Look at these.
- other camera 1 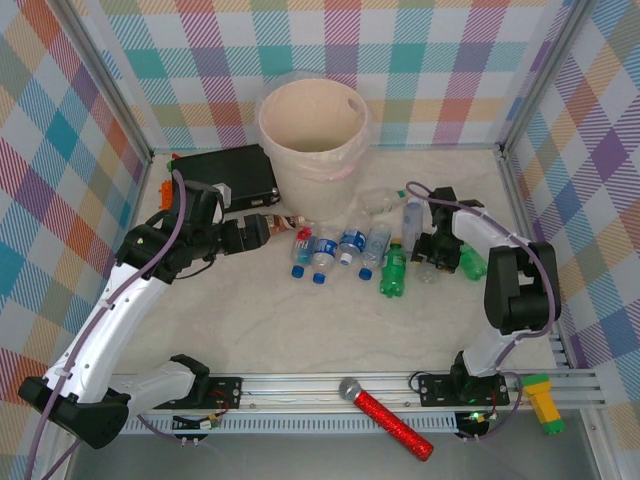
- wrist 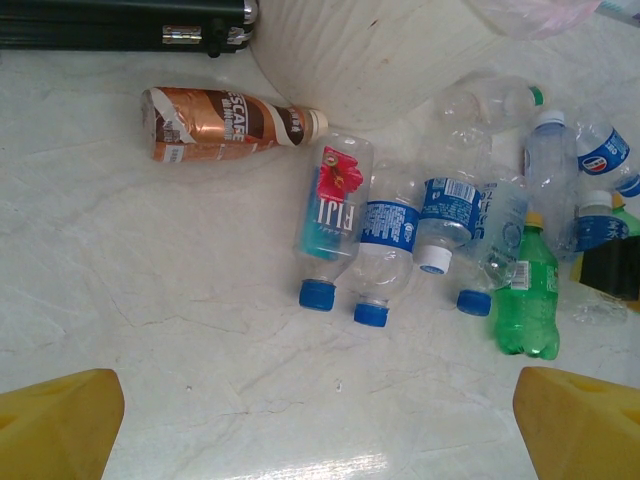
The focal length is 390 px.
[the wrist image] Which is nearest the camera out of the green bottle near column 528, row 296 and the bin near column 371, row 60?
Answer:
the bin
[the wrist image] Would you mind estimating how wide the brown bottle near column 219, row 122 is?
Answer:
5.4 centimeters
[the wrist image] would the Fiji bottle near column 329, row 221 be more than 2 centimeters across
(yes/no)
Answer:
yes
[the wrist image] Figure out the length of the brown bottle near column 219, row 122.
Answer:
16.3 centimeters
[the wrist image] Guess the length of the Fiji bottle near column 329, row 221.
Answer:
16.1 centimeters
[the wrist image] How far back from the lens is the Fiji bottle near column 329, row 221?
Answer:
33.9 centimeters
